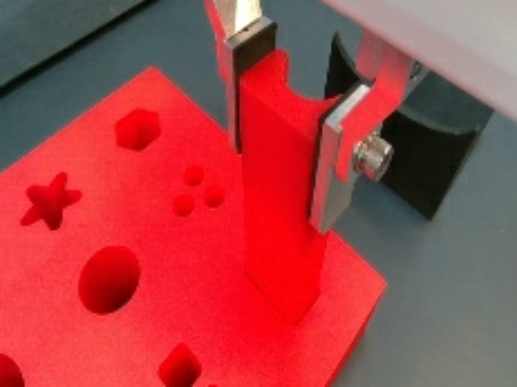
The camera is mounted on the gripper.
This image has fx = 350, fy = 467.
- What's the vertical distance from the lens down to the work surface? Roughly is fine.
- 9 inches
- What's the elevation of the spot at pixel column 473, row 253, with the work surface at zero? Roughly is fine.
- 0 inches
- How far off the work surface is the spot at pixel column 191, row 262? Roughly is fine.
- 2 inches
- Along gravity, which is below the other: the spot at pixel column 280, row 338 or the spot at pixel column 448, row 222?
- the spot at pixel column 448, row 222
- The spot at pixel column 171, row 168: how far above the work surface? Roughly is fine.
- 2 inches
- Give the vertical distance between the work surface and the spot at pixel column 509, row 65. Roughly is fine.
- 7 inches
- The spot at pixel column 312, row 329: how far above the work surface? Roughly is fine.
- 2 inches
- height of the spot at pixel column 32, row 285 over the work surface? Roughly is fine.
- 2 inches
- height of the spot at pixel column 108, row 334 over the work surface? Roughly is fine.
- 2 inches
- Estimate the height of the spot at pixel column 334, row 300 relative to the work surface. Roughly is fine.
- 2 inches
